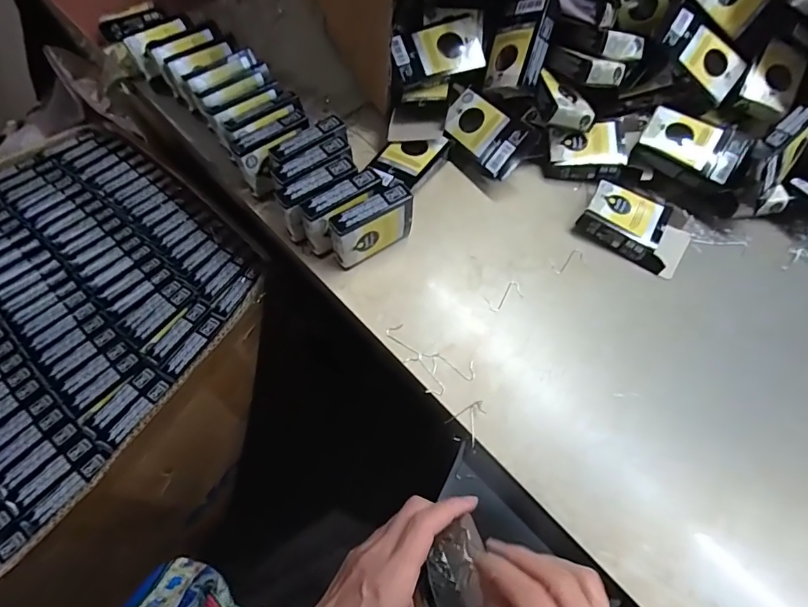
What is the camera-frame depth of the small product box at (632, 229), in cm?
44.3
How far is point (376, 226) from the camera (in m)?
0.40
